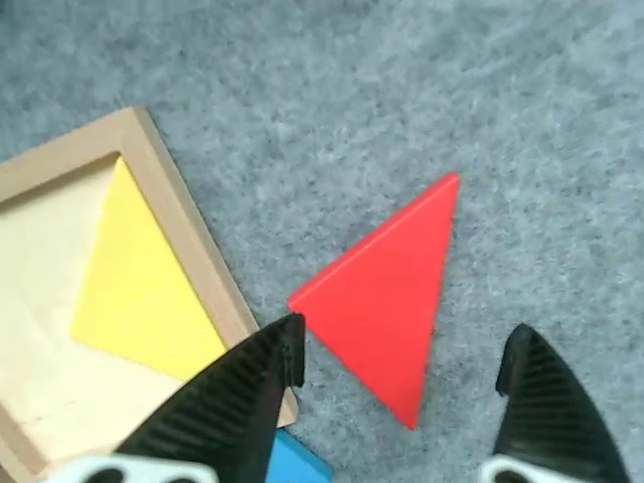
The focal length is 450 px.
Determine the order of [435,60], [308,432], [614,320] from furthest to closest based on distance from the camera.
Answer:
[308,432], [614,320], [435,60]

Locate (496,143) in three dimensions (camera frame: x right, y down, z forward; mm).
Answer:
(49, -30, 136)

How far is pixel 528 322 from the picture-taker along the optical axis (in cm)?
15.8

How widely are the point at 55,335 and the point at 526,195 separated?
0.171 meters

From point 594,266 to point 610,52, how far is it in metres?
0.065

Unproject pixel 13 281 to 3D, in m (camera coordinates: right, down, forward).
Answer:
(-0.112, 0.014, 0.159)

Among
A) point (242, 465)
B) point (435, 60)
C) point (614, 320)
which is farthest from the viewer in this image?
point (614, 320)

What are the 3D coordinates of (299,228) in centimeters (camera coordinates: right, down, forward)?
(-1.1, -0.4, 15.0)

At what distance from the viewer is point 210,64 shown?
134mm

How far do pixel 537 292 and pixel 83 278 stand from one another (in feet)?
0.508

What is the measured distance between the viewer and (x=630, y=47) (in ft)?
0.410

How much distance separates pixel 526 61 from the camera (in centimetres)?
12.8

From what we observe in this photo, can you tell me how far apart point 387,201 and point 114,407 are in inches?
5.21

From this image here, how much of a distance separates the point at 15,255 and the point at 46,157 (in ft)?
0.138

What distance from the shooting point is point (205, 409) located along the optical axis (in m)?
0.087

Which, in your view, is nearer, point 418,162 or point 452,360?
point 418,162

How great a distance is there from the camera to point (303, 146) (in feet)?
0.460

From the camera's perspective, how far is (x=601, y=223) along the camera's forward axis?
14.3cm

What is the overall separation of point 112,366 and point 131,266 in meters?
0.048

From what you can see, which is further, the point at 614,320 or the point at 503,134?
the point at 614,320

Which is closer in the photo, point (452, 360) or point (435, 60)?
point (435, 60)

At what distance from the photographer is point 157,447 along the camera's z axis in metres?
0.077

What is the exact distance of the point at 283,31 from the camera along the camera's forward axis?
0.424 ft
